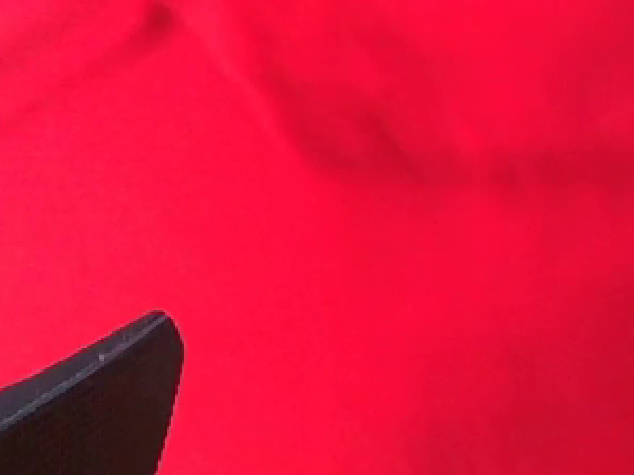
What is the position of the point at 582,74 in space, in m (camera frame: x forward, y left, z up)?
(0.224, -0.074, 0.046)

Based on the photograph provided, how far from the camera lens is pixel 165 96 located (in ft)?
1.076

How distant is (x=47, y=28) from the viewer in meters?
0.364

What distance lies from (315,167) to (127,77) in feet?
0.324

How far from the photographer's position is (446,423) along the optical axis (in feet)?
0.859

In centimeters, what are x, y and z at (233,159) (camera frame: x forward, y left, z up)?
(30.9, 2.9, 2.8)

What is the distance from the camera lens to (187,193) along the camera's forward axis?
32.5 centimetres

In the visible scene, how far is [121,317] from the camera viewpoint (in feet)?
1.154

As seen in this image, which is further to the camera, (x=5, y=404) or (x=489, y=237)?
(x=489, y=237)

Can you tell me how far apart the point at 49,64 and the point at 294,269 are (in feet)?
0.492

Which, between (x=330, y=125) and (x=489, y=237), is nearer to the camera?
(x=489, y=237)

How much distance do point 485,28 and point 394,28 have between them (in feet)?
0.106

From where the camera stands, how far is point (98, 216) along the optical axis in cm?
35.7

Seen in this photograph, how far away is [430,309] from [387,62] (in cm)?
8.0

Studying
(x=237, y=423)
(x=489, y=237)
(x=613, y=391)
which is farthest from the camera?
(x=237, y=423)

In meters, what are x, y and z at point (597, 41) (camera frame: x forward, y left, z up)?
(0.221, -0.077, 0.055)

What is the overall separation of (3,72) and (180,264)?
13.0cm

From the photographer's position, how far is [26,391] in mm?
114

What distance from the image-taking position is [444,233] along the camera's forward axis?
0.846ft

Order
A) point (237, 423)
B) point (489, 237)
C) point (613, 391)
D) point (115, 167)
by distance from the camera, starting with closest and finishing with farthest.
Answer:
1. point (613, 391)
2. point (489, 237)
3. point (237, 423)
4. point (115, 167)

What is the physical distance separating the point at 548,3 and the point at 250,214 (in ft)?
0.431

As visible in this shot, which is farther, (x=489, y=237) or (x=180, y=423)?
(x=180, y=423)

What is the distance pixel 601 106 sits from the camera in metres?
0.221
